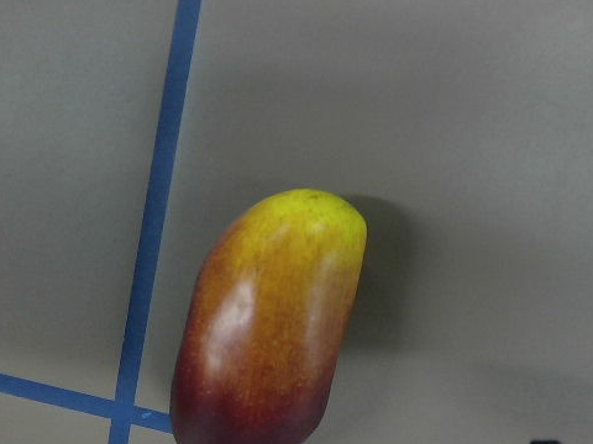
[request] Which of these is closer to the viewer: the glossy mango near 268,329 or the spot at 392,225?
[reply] the glossy mango near 268,329
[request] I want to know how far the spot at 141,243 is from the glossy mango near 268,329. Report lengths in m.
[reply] ~0.090 metres
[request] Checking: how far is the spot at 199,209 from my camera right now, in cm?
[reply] ~25.5 centimetres
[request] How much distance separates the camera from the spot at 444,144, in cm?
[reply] ~24.1 centimetres
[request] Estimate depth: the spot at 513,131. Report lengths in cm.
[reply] ~23.7 centimetres
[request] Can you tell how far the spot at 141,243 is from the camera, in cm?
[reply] ~26.0 centimetres
